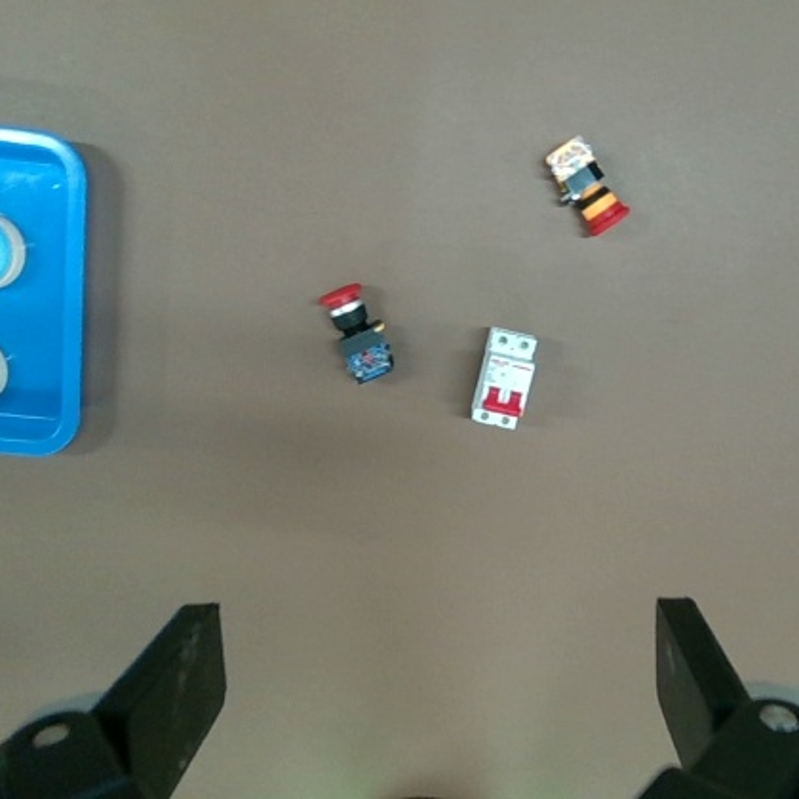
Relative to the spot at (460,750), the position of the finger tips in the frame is higher.
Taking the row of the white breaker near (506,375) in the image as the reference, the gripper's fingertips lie below it.
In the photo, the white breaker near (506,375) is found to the right of the gripper.
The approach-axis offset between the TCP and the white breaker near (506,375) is 0.411 meters.
